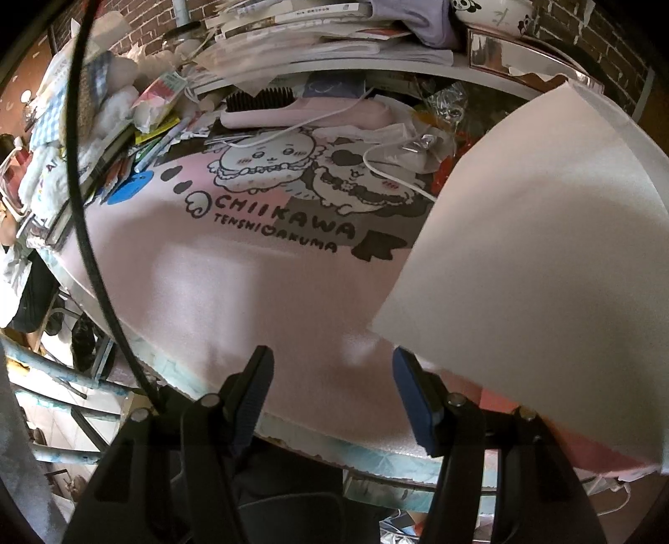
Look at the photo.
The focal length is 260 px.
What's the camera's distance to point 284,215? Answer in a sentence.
Point 284,215 is at a depth of 186 mm.
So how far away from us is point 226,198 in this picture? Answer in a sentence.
Point 226,198 is at a depth of 198 mm.
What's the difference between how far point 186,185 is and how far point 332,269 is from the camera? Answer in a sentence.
From the viewpoint, point 186,185 is farther than point 332,269 by approximately 47 mm.
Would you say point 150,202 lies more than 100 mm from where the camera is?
yes
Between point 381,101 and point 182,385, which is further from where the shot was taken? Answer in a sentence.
Between point 182,385 and point 381,101, the object deeper in the scene is point 381,101.
